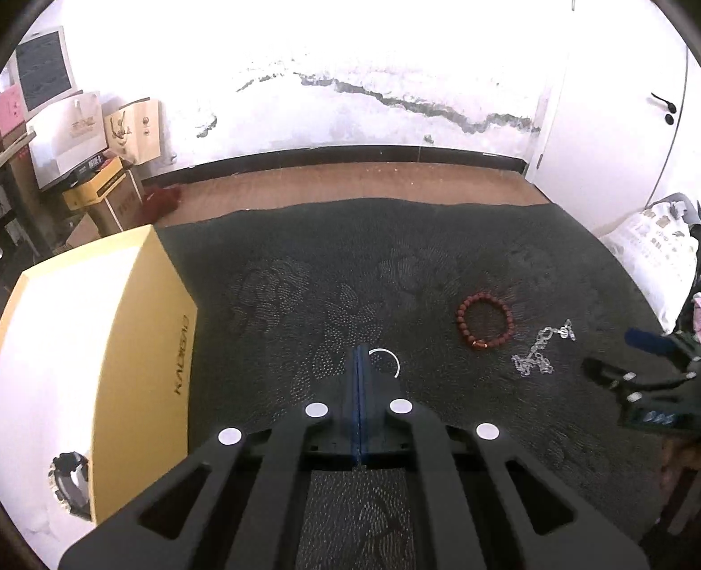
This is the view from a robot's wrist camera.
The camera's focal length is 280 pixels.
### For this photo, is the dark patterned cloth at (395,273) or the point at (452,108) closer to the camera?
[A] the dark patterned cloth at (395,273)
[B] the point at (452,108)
[A]

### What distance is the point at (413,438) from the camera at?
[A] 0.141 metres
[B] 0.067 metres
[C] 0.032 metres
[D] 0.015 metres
[B]

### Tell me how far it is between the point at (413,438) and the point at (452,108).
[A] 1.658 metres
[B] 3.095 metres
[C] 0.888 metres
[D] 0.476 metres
[A]

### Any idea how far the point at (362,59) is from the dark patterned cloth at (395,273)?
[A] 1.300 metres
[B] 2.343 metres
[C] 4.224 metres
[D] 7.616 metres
[A]

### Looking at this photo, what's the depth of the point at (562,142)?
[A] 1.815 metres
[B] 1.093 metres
[B]

